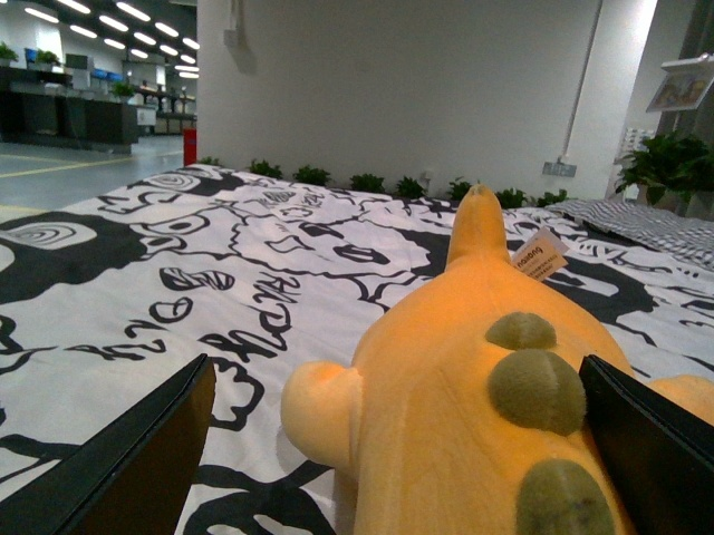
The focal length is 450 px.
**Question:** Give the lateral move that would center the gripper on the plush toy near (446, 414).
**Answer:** Right 1.5 centimeters.

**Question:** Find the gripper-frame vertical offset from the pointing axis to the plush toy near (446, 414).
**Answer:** Down 1.6 centimeters.

